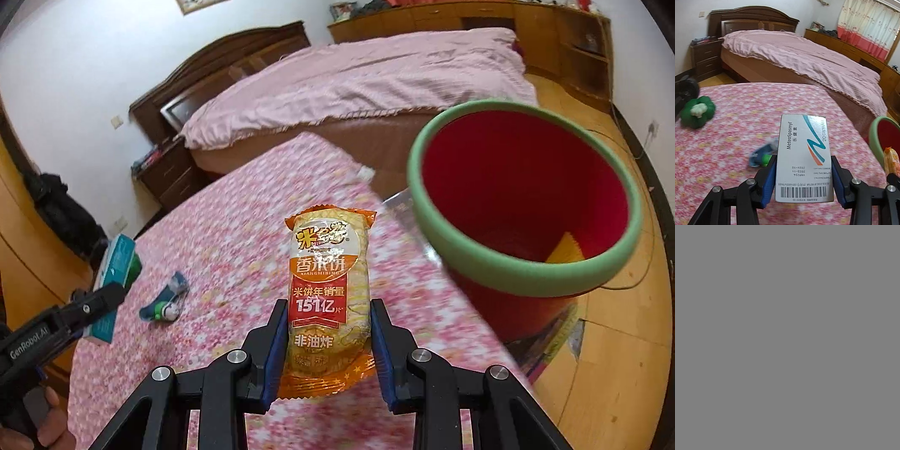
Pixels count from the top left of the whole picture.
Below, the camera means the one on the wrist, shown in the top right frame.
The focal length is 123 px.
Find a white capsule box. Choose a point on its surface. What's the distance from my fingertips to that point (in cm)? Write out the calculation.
Where the fingertips would meet: at (805, 158), depth ≈ 13.1 cm
White capsule box: at (805, 160), depth ≈ 10.2 cm
Ahead = object depth − fingertip depth = 10.2 − 13.1 = -2.9 cm
Right of the fingertips ≈ 0.0 cm
Down from the fingertips ≈ -0.6 cm
Total distance = √(ahead² + right² + down²) = √((-2.9)² + 0.0² + (-0.6)²) = 3.0 cm
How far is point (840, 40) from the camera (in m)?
2.385
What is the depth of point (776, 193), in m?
0.084
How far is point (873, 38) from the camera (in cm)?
215.2
